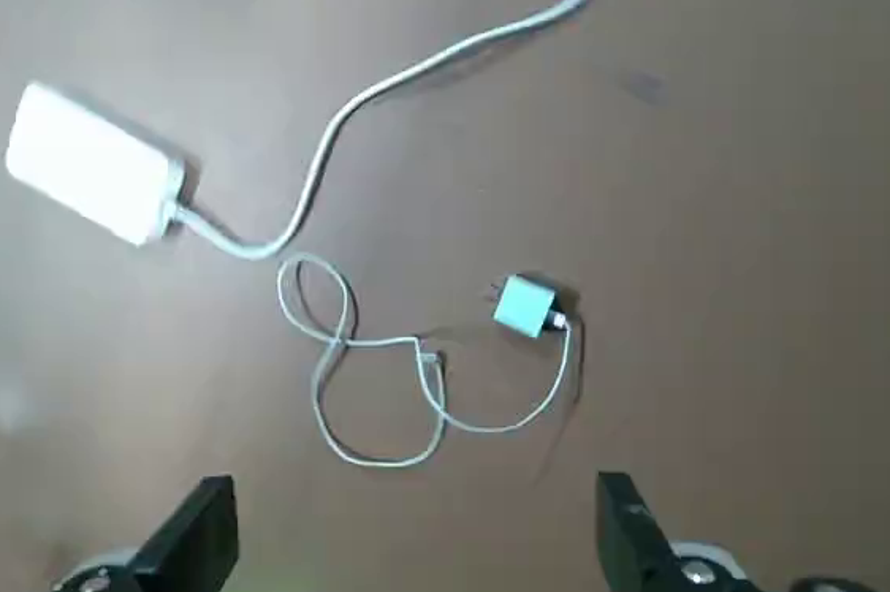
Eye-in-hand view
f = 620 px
Where's the teal phone charger at [529, 307] relative to the claw, left or right?

Right.

Quick check: fingertips to the teal phone charger at [529, 307], along the approach axis, how far, in mm?

368 mm.

